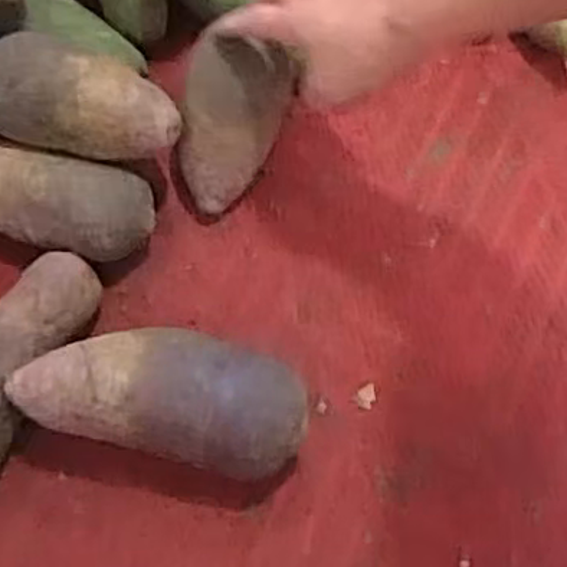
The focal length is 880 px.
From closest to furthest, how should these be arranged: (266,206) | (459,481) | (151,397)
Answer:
(151,397) < (459,481) < (266,206)

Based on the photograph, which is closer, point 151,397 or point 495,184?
point 151,397

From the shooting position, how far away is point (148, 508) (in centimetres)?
58.9

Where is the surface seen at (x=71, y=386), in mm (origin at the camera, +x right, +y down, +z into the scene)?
(-123, 59, 529)

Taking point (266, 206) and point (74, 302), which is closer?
point (74, 302)

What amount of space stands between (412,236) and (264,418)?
18.6 cm

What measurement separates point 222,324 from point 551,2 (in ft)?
1.037

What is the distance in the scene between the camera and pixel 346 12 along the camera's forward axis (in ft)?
1.604

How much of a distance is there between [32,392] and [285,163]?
252 mm

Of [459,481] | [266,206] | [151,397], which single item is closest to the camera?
[151,397]

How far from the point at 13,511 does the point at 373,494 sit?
23.0cm

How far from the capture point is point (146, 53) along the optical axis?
670 millimetres

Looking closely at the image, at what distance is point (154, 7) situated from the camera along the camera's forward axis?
662mm

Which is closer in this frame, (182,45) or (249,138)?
(249,138)

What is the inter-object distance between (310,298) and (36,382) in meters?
0.194

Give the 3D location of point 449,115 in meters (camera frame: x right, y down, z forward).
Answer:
(0.129, -0.130, 0.673)

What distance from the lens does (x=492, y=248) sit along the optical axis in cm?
63.6

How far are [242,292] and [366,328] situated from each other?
90 mm

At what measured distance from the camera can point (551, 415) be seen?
0.603 metres

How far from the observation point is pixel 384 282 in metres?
0.630

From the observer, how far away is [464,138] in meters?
0.664

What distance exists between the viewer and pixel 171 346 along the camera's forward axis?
552 mm

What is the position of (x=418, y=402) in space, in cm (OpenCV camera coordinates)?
(9.2, 8.0, 60.9)
